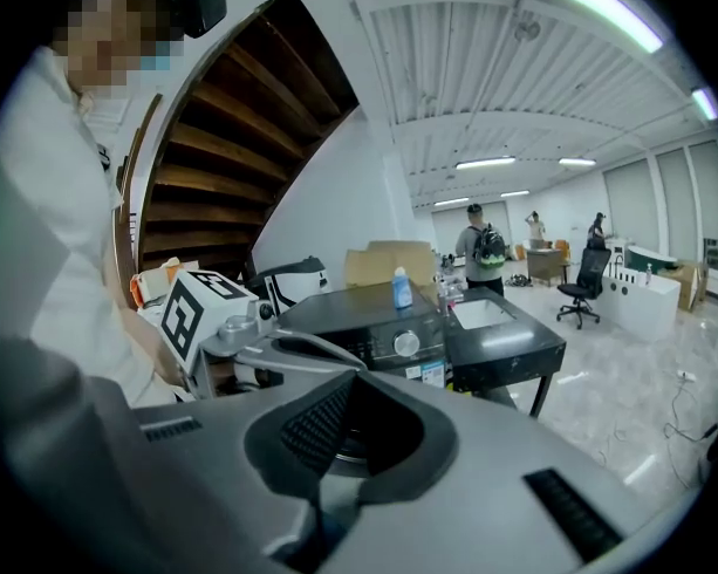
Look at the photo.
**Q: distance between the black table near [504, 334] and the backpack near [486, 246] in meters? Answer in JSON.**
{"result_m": 1.35}

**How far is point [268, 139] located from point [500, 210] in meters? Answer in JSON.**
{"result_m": 6.15}

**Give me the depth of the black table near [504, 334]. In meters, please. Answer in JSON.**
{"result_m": 0.65}

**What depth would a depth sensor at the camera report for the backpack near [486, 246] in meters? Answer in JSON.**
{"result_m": 1.61}

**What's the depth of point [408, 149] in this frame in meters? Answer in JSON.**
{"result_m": 2.32}

